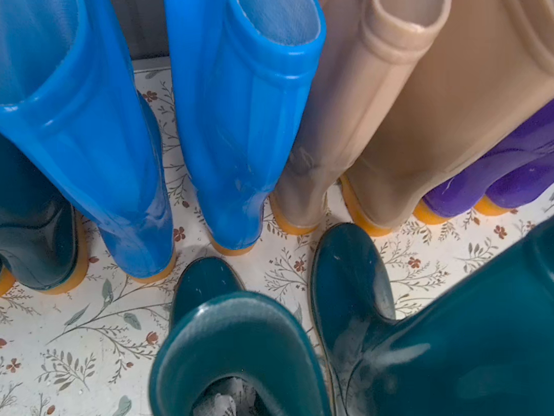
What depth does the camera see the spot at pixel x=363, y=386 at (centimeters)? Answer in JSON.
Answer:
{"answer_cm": 24.1}
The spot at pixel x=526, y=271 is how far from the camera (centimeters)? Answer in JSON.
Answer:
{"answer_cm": 12.4}
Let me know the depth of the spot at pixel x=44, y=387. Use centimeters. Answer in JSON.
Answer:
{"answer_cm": 30.0}
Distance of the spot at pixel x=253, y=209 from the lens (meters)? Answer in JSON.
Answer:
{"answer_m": 0.295}
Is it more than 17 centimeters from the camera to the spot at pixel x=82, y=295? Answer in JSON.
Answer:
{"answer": true}
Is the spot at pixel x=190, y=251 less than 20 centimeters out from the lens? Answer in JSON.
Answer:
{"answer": false}
